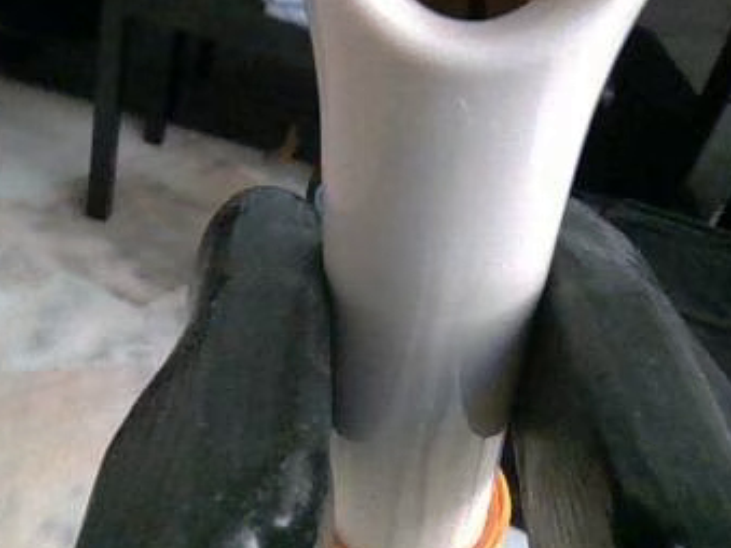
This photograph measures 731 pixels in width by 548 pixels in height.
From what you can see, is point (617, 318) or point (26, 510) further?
point (26, 510)

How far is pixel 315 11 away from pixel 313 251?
0.092 ft

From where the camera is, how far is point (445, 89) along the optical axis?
0.201 ft

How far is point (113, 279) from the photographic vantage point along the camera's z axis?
1229 mm

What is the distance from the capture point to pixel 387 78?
0.062 m

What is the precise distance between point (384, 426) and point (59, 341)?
1101 millimetres

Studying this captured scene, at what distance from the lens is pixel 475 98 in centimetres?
6.1

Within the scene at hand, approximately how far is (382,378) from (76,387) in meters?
1.055

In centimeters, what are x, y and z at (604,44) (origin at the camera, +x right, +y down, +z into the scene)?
(1.8, -1.7, 6.5)

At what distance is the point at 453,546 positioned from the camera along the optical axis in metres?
0.110

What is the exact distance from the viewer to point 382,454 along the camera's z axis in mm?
93

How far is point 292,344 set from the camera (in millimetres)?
73

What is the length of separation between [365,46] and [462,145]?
0.40 inches

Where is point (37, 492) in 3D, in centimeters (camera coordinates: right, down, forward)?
(-35.0, 23.2, 96.2)

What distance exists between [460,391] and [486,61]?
3.5 cm

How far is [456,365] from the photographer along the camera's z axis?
3.20 inches

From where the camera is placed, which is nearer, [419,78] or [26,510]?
[419,78]

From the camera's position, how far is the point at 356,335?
0.082 metres

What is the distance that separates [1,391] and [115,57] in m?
0.449

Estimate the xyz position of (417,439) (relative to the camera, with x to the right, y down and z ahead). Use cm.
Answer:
(0.5, 1.6, 8.9)
